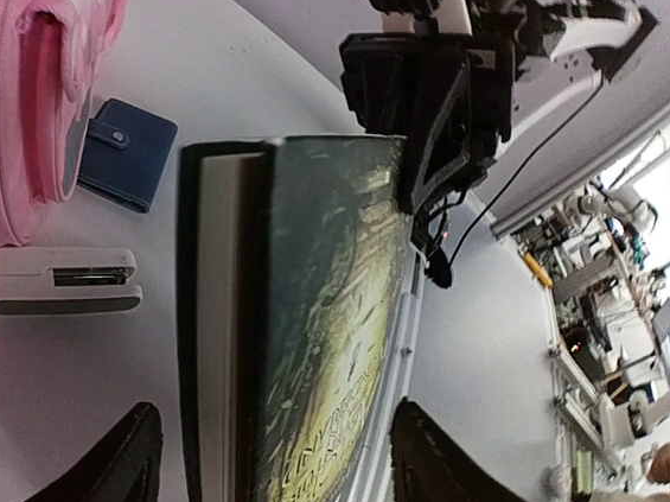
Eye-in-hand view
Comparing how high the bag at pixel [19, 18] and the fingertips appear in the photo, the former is higher.
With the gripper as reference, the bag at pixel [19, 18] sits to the left.
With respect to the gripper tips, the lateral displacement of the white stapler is 15.2cm to the left.
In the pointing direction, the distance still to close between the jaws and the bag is 7.2cm.
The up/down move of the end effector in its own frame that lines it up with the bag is 10.3cm up.
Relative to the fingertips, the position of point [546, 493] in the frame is lower.
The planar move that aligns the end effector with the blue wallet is 13.5cm to the left and 0.3cm up.
